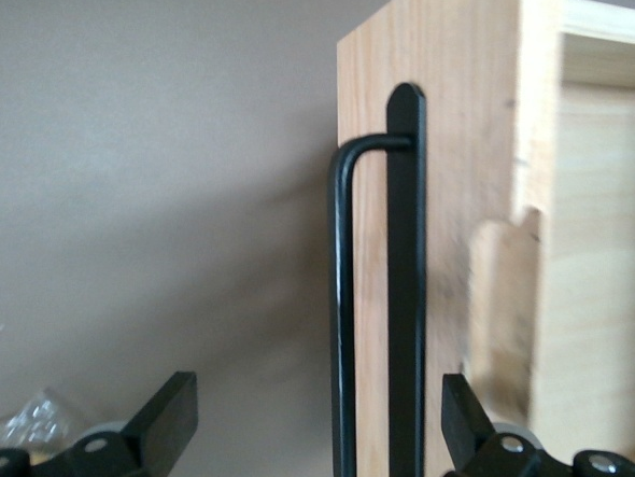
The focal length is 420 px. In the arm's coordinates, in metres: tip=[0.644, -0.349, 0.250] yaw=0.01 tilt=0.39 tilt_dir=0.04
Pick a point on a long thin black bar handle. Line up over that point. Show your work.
Long thin black bar handle: pixel (403, 141)
Where the gripper would land: (316, 359)
Error right in the picture ~ 0.041 m
Error up in the picture ~ 0.084 m
Picture right, in the arm's axes = (cos(yaw), sin(yaw)) = (cos(0.01), sin(0.01)) = (1.000, 0.010)
Picture up, in the arm's axes = (-sin(yaw), cos(yaw)) = (-0.010, 1.000)
Move = error right * picture right + error up * picture up = 0.041 * (1.000, 0.010) + 0.084 * (-0.010, 1.000) = (0.040, 0.084) m
Target = tip + move = (0.644, -0.349) + (0.040, 0.084) = (0.684, -0.265) m
Distance to move = sqrt(0.040**2 + 0.084**2) = 0.093 m
Lined up before moving (within 0.02 m)? 0.093 >= 0.02, so no
